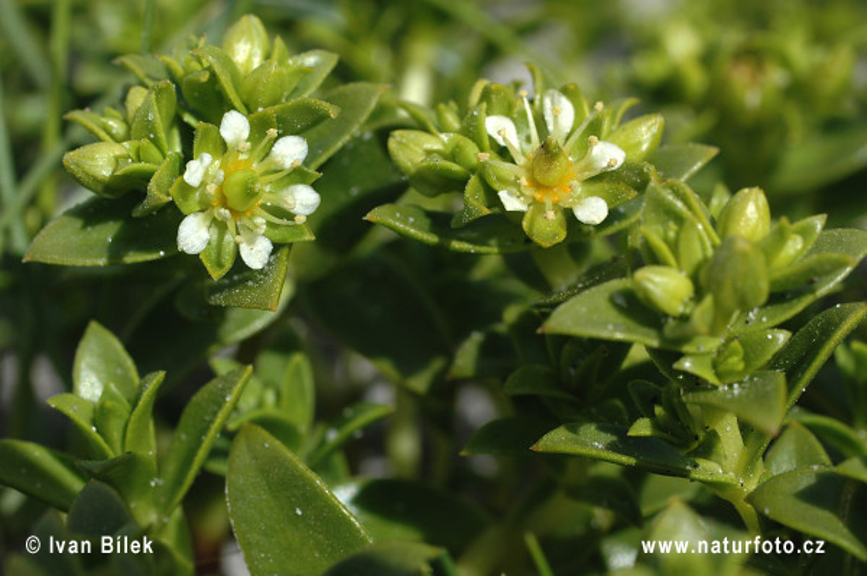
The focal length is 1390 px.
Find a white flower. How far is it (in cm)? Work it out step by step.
Location: (244, 191)
Edges: (184, 251), (299, 136)
Span in the image = √((299 − 184)² + (251 − 136)²) = 163 px
Actual span ≈ 1.2 cm
Distance = focal length × actual span ÷ span in the image = 1390 × 1.2 ÷ 163 = 10.2 cm
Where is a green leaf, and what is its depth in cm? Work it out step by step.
Location: (629, 451)
Edges: (546, 433), (736, 480)
Span in the image = √((736 − 546)² + (480 − 433)²) = 196 px
Actual span ≈ 1.3 cm
Distance = focal length × actual span ÷ span in the image = 1390 × 1.3 ÷ 196 = 9.2 cm
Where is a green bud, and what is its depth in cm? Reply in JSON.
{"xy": [736, 279], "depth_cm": 8.4}
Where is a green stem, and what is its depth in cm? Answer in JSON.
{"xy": [557, 266], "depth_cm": 10.6}
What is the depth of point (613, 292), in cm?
8.8
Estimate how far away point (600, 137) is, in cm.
9.9
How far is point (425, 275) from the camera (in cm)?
12.4
